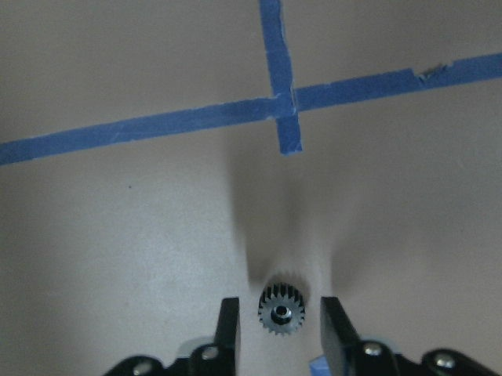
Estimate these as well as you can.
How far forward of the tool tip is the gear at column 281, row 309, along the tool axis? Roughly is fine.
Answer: 0.01 metres more.
